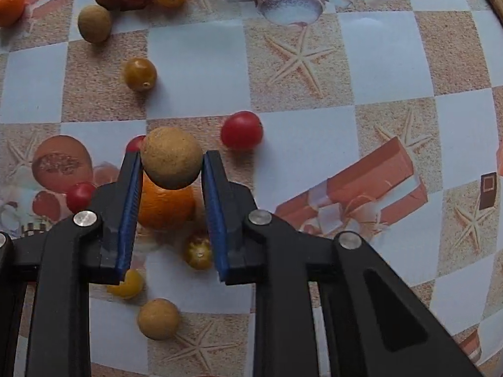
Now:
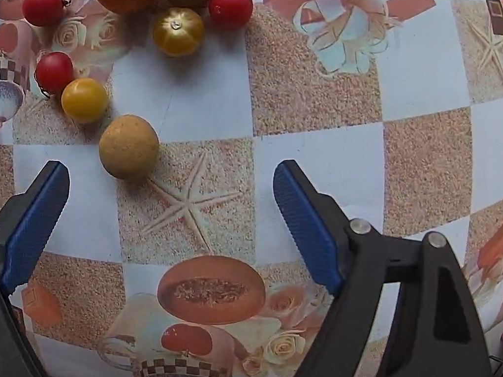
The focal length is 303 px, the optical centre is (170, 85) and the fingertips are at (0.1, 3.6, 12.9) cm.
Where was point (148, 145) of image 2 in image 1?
[173, 324]
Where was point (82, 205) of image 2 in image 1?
[120, 338]
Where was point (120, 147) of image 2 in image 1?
[154, 326]
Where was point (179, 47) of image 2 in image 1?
[201, 267]
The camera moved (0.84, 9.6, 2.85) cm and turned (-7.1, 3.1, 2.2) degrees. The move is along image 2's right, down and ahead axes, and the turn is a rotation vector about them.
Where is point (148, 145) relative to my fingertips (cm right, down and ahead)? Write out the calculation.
Same point in image 1: (173, 324)
Lens distortion: too large to triangulate
Depth ≈ 12.2 cm
Right of the camera = (x − centre x) × depth ÷ focal length = (148 − 170) × 12.2 ÷ 303 = -0.9 cm
Down from the camera = (y − centre y) × depth ÷ focal length = (145 − 85) × 12.2 ÷ 303 = 2.4 cm
From the fingertips = (right, down, depth) − fingertips = (-0.9, 2.4, 12.2) − (0.1, 3.6, 12.9) = (-1.0, -1.2, -0.7) cm
Between the fingers? maybe
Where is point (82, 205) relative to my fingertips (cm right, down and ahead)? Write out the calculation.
Same point in image 1: (120, 338)
Lens distortion: too large to triangulate
Depth ≈ 14.3 cm
Right of the camera ≈ -4.5 cm
Down from the camera ≈ 6.2 cm
From the fingertips = (right, down, depth) − fingertips = (-4.5, 6.2, 14.3) − (0.1, 3.6, 12.9) = (-4.6, 2.6, 1.4) cm
Between the fingers? no
